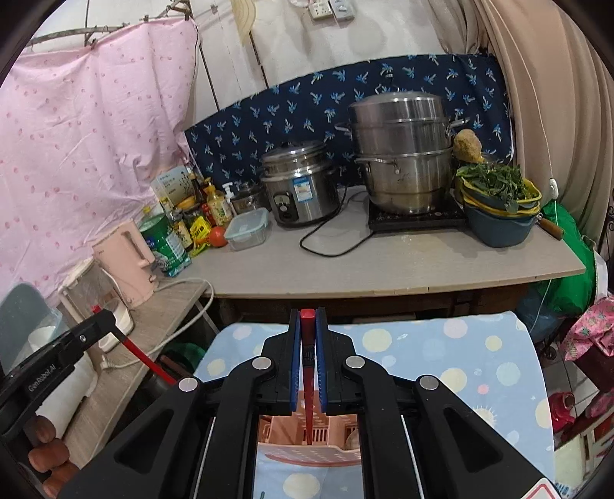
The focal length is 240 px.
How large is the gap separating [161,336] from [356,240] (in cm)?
56.9

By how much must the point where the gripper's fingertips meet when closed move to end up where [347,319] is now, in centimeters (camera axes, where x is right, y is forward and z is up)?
(9.6, 44.3, -11.6)

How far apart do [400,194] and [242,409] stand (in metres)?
0.611

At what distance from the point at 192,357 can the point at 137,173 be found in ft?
2.565

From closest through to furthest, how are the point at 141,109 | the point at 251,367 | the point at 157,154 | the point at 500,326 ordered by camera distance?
the point at 251,367, the point at 500,326, the point at 141,109, the point at 157,154

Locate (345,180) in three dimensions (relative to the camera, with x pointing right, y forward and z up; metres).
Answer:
(0.162, 1.000, 0.341)

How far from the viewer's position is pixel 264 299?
0.569 meters

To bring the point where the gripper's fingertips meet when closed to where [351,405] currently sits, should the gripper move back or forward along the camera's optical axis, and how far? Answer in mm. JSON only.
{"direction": "back", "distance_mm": 67}

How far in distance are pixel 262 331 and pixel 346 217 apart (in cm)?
47.7

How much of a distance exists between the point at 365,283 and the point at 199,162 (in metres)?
1.043

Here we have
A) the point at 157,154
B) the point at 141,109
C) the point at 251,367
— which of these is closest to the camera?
the point at 251,367

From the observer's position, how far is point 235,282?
24.85 inches

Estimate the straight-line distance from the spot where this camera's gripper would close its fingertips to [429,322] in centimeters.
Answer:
36.8

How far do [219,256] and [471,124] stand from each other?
3.432 feet

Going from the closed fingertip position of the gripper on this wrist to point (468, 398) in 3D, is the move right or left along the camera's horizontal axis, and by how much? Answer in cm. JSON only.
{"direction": "right", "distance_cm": 24.2}

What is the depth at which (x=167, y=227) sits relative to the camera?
712 mm

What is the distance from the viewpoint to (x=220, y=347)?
1.626ft

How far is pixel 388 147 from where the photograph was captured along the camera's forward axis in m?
0.507

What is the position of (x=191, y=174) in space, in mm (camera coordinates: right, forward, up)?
(-522, 920, 371)

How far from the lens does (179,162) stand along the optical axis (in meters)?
1.015

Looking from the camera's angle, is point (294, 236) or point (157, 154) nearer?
point (294, 236)

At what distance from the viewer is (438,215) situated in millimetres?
570

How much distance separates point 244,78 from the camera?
853 mm

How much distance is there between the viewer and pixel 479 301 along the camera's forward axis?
554mm

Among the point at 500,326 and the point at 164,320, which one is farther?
the point at 164,320

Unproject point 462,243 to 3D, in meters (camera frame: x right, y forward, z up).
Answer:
(0.393, 0.517, 0.037)

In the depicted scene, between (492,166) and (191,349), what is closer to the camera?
(492,166)
